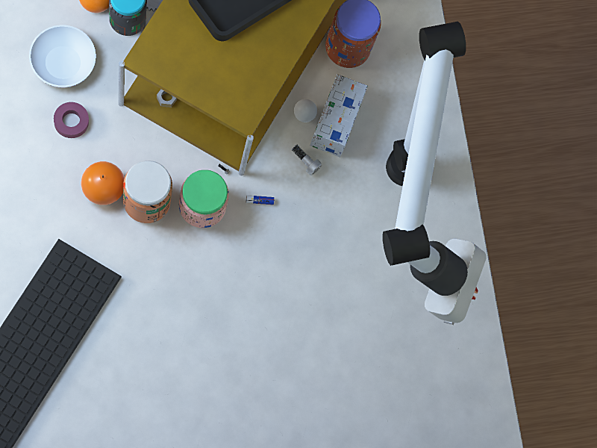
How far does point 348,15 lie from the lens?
9.555 ft

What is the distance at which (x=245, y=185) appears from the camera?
116.51 inches

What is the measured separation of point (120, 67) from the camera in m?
2.78

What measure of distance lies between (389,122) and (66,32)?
0.62 m

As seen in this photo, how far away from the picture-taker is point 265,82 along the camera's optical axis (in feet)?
9.18

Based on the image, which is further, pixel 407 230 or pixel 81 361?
pixel 81 361

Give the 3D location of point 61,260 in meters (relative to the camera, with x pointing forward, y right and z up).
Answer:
(2.871, -0.417, -0.065)

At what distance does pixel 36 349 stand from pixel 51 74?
1.676ft

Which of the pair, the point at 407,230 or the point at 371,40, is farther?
the point at 371,40

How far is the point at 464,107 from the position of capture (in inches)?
150.92

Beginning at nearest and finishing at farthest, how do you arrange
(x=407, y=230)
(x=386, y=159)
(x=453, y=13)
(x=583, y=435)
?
(x=407, y=230) → (x=386, y=159) → (x=583, y=435) → (x=453, y=13)

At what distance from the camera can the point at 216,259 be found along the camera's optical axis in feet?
9.57

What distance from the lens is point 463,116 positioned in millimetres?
3827

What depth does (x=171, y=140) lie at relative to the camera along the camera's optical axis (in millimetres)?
2966

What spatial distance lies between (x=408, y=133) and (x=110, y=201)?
539 millimetres

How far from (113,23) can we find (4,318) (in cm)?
57.3

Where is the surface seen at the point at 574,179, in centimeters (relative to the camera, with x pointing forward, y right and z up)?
(381.5, 64.5, 10.4)
